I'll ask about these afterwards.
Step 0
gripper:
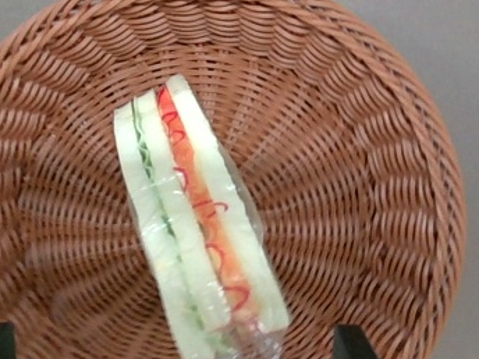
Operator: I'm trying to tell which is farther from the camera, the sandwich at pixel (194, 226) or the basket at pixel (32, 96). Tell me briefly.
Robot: I think the basket.
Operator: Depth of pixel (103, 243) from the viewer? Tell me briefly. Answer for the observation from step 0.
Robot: Roughly 32.7 cm.
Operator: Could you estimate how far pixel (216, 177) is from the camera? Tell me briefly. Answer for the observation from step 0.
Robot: That's 25.7 cm.
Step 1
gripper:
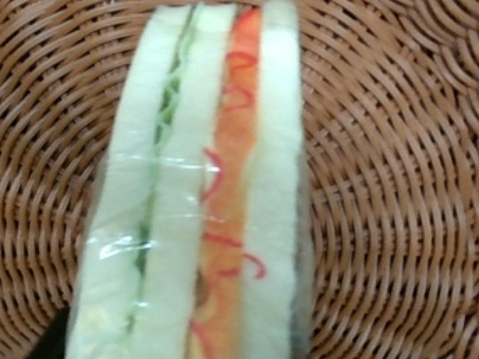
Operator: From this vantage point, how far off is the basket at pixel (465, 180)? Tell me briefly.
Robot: It's roughly 19.9 cm from the lens.
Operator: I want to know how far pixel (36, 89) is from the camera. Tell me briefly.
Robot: I'd say 19.4 cm.
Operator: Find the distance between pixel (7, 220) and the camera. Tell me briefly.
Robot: The camera is 20.7 cm from pixel (7, 220).
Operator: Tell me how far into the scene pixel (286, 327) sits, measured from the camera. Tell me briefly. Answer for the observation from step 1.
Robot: Maybe 12.4 cm.
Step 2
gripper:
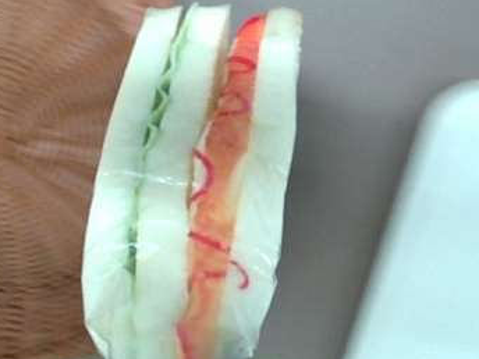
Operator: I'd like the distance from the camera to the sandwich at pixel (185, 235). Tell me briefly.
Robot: Estimated at 12.6 cm.
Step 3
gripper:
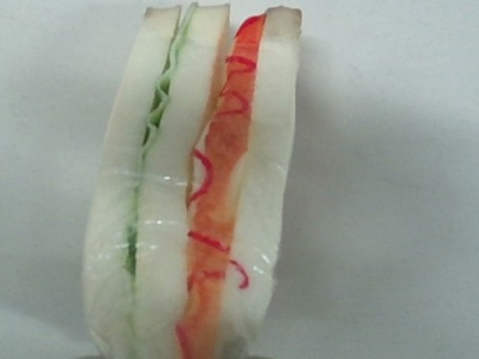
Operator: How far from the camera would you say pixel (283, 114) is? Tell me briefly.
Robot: That's 14.7 cm.
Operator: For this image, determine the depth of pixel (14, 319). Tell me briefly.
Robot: Maybe 24.3 cm.
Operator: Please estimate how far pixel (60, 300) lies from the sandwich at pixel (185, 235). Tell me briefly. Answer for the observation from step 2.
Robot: Straight line: 26.1 cm.
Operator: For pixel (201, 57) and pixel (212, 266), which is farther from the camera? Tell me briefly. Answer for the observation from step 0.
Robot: Pixel (201, 57) is more distant.
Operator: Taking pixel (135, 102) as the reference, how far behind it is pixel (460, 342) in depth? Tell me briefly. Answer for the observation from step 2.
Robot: Pixel (460, 342) is farther by 23.1 cm.
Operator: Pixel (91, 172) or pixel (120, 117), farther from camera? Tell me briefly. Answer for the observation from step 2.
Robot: That would be pixel (91, 172).
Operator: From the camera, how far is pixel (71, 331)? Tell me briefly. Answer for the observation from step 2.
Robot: Roughly 33.7 cm.
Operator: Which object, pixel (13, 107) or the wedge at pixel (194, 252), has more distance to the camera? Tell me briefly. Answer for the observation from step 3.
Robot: I'd go with pixel (13, 107).
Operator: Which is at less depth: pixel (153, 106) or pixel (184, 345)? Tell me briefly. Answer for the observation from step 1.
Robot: I'd say pixel (184, 345).
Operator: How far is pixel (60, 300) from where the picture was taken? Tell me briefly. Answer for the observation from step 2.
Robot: It's roughly 35.5 cm from the lens.
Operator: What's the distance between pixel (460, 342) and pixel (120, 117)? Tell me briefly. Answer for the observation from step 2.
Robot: Straight line: 32.4 cm.
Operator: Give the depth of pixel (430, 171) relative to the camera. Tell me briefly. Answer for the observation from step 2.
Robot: Maybe 34.1 cm.
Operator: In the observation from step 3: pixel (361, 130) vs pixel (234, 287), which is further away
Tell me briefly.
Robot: Pixel (361, 130), I'd say.
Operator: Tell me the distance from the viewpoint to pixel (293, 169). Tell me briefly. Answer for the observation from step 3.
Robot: Depth: 22.2 cm.
